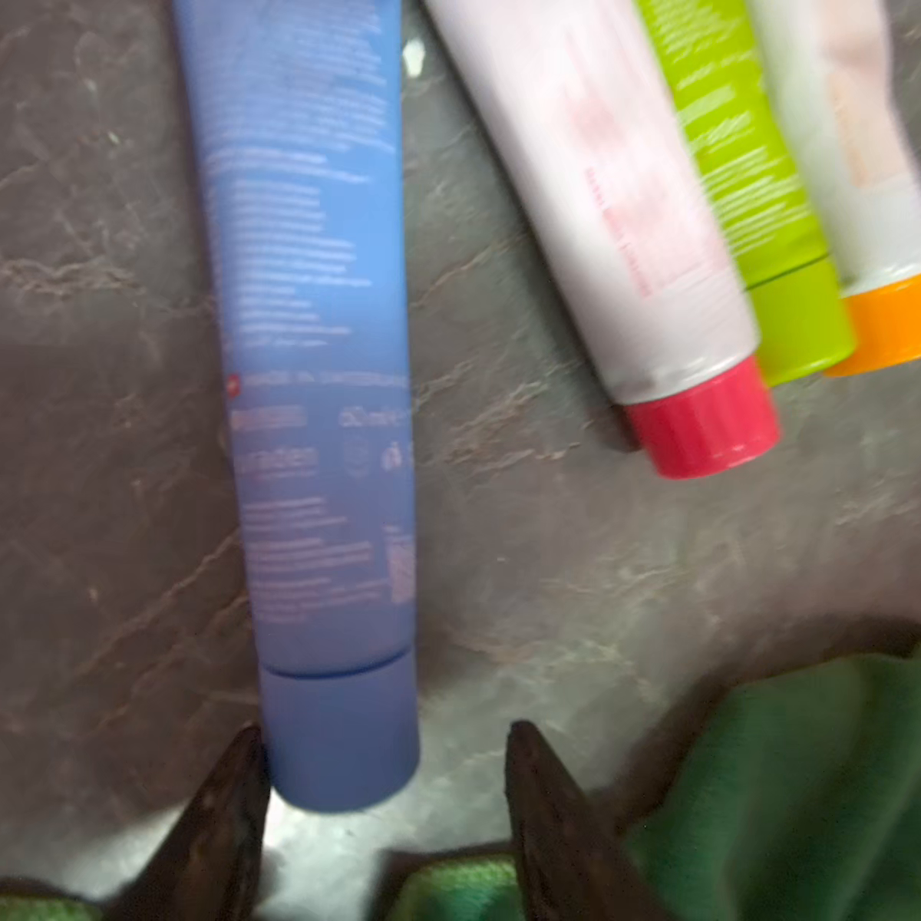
- Supposing the image were spun a quarter turn four times, would the orange cap @ (x=897, y=323) lie to the right or left of the red cap @ (x=707, y=420)?
- right
- If you ran np.flipud on the photo, which side would the toothpaste tube @ (x=318, y=358) appear on, right or left?
- left
- If only the gripper can be moved, which way, right or left, should it go in the camera image to line up with the red cap @ (x=707, y=420)?
- right
- Suppose the image is cut in two down the middle and only the right piece is saved. Is the toothpaste tube @ (x=318, y=358) in the saved piece?
- no
- Moving sideways at a steady speed, the orange cap @ (x=897, y=323) would exit the picture quickest by heading which way, left or right?
- right
